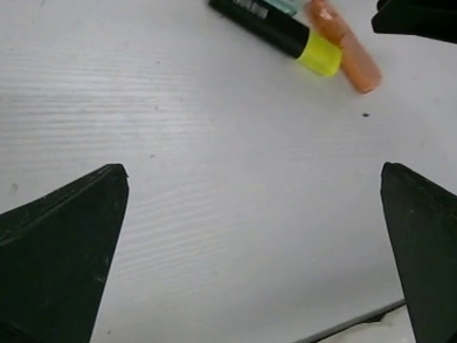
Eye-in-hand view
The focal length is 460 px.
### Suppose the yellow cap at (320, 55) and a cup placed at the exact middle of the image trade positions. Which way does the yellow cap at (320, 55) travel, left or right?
left

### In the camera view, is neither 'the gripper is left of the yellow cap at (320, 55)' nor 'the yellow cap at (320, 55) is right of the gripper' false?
yes

